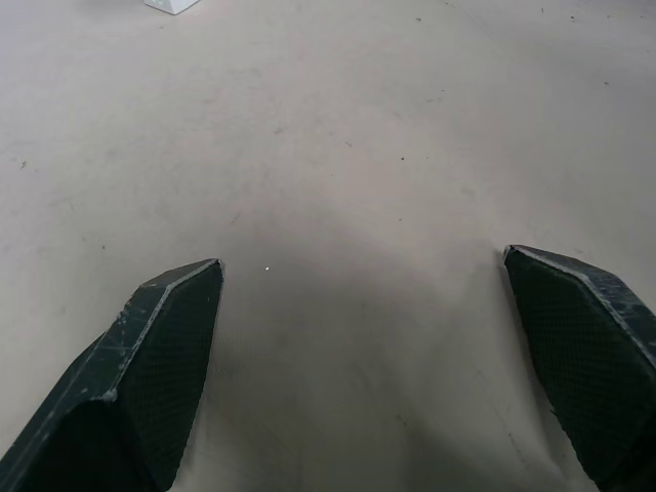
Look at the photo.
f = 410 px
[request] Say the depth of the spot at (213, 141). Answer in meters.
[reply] 0.132 m.
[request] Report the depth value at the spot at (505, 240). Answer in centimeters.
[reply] 10.8 cm.
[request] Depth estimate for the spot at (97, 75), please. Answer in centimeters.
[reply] 15.3 cm.
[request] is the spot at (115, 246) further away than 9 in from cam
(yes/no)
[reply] No.
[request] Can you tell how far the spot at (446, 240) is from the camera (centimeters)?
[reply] 10.8 cm.
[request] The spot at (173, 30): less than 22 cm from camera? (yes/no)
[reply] Yes.
